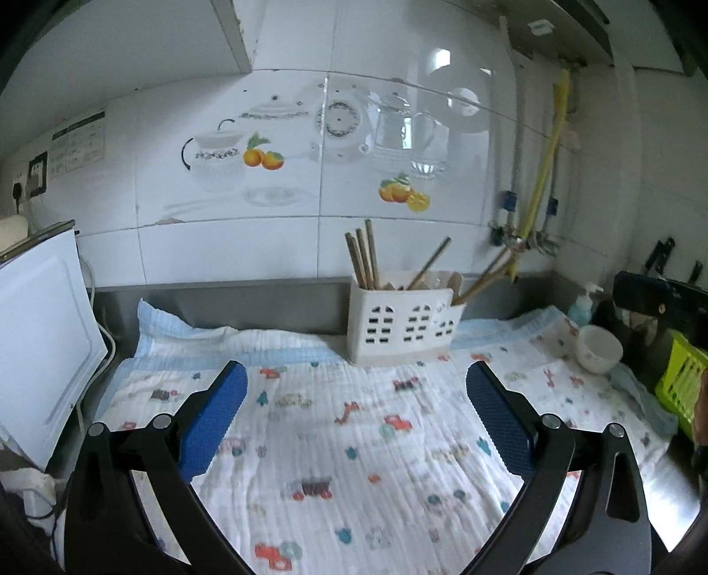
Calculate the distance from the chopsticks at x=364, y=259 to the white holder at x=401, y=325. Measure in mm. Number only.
135
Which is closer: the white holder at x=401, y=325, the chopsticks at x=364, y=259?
chopsticks
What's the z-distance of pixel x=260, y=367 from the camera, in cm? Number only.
40.6
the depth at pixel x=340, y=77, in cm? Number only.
34.4
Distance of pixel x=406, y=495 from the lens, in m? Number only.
0.228
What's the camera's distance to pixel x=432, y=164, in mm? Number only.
442
